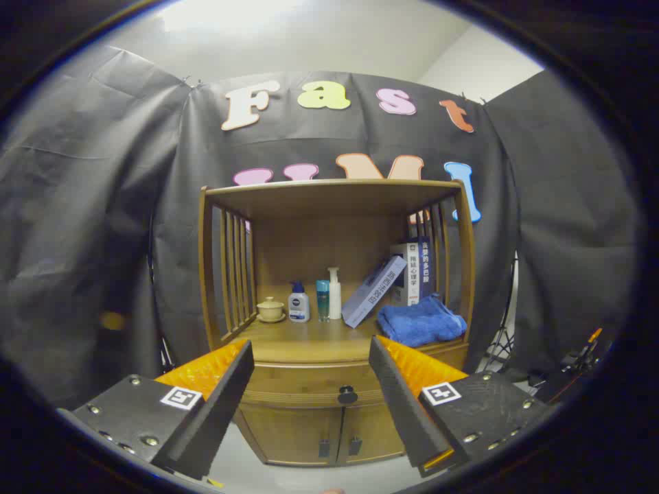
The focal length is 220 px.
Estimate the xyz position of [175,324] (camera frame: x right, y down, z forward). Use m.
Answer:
(-0.546, 0.316, 0.617)

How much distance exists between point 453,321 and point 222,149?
41.14 inches

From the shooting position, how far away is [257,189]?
0.420m

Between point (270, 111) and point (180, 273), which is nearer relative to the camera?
point (180, 273)

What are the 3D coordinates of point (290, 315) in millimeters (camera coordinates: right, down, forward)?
(-117, 242, 652)

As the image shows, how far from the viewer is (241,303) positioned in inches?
22.95

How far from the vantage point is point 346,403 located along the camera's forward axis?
13.77 inches

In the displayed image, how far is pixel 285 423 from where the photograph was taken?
1.147ft

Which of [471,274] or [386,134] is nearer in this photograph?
[471,274]

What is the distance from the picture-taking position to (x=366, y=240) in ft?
2.562

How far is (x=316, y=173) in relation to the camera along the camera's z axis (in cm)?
81.2

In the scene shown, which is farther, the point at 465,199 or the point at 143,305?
the point at 143,305

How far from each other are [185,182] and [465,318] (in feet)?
3.314

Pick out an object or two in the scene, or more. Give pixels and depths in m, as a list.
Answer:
- wooden cabinet [338,326]: 0.603 m
- drawer [307,379]: 0.369 m
- small dark round knob [347,394]: 0.348 m
- small lidded cup [270,309]: 0.635 m
- countertop [307,339]: 0.503 m
- leaning book [374,291]: 0.589 m

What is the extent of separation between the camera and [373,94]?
33.88 inches

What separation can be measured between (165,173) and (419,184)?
86.2cm

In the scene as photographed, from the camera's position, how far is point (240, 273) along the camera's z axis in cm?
59.1

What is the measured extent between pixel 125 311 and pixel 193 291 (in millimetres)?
283
